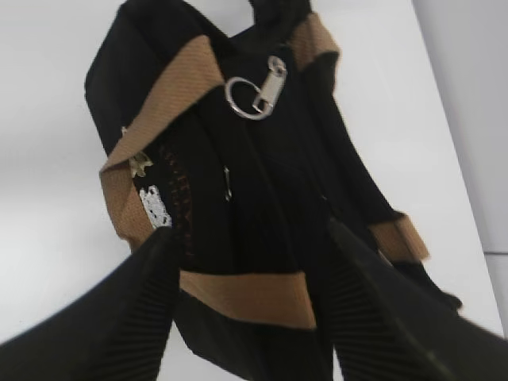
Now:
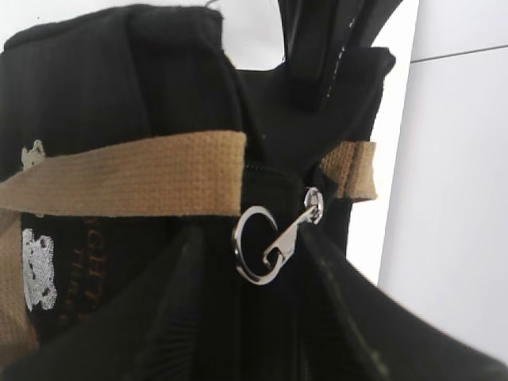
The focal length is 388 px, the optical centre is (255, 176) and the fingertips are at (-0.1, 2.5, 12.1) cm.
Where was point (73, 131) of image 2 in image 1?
[134, 101]
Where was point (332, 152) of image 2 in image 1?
[294, 35]
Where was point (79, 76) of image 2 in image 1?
[123, 65]
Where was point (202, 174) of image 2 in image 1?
[193, 70]
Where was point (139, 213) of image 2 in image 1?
[176, 114]
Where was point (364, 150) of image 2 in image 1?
[311, 20]
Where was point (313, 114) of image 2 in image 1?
[279, 24]
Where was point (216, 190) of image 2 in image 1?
[204, 74]
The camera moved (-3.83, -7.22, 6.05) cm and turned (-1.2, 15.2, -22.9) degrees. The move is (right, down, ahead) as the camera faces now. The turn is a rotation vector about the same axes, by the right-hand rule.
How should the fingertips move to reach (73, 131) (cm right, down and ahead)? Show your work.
Same point in image 1: (134, 101)
Lens distortion: small
Without the rotation = (134, 101) rotated by (1.2, -15.2, 22.9) degrees = (58, 15)
Disparity in y = 15 - 131 = -116 px
Pixels from centre = 15 - 176 = -161 px
Depth = (focal length × move down - pixels from centre × move ahead) / disparity = (388 × (-7.22) - (-161) × 6.05) / (-116) = (-2801.36 - (-974.05)) / (-116) = -1827.31 / (-116) = 15.8 cm
Right of the camera = (x - centre x) × depth / focal length = (73 - 255) × 15.8 / 388 = -7.4 cm
Down from the camera = (y - centre y) × depth / focal length = (131 - 176) × 15.8 / 388 = -1.8 cm
Offset = (right, down, depth) - fingertips = (-7.4, -1.8, 15.8) - (-0.1, 2.5, 12.1) = (-7.3, -4.3, 3.7) cm
Between the fingers? no
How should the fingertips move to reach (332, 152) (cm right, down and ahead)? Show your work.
Same point in image 1: (294, 35)
Lens distortion: small
Without the rotation = (294, 35) rotated by (1.2, -15.2, 22.9) degrees = (247, 33)
Disparity in y = 33 - 152 = -119 px
Pixels from centre = 33 - 176 = -143 px
Depth = (focal length × move down - pixels from centre × move ahead) / disparity = (388 × (-7.22) - (-143) × 6.05) / (-119) = (-2801.36 - (-865.15)) / (-119) = -1936.21 / (-119) = 16.3 cm
Right of the camera = (x - centre x) × depth / focal length = (332 - 255) × 16.3 / 388 = 3.2 cm
Down from the camera = (y - centre y) × depth / focal length = (152 - 176) × 16.3 / 388 = -1.0 cm
Offset = (right, down, depth) - fingertips = (3.2, -1.0, 16.3) - (-0.1, 2.5, 12.1) = (3.3, -3.5, 4.2) cm
Between the fingers? no
